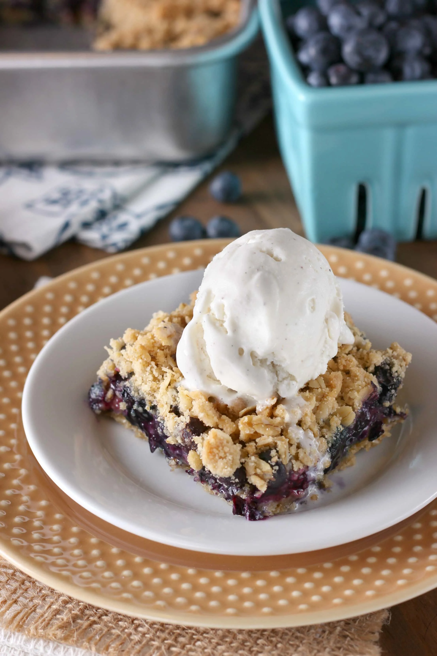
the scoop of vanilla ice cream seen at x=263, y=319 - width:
2.6 in
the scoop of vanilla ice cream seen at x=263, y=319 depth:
15.0 in
